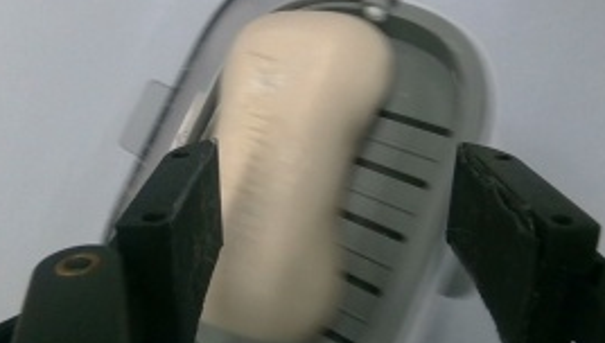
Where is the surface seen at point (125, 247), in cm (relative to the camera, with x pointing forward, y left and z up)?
(7.7, 2.8, -1.2)

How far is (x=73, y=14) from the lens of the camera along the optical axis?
0.205 metres

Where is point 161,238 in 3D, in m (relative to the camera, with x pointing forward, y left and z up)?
(0.076, 0.022, -0.010)

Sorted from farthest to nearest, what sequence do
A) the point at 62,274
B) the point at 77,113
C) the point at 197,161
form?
1. the point at 77,113
2. the point at 197,161
3. the point at 62,274

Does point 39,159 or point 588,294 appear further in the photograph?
point 39,159

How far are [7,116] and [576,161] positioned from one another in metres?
0.225

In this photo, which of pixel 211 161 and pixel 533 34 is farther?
pixel 533 34

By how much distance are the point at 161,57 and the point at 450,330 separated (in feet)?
0.507

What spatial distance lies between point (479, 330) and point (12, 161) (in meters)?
0.193

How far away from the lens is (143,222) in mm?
77

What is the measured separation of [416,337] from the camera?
0.585ft

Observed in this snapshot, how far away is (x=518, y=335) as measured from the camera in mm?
79

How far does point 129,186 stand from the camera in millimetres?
191

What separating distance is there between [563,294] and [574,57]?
145 mm

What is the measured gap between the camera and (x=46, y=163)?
0.196 metres

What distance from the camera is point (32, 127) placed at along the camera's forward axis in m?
0.198

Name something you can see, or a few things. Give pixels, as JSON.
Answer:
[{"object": "dish", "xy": [411, 201]}]

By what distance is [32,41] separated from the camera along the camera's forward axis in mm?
204
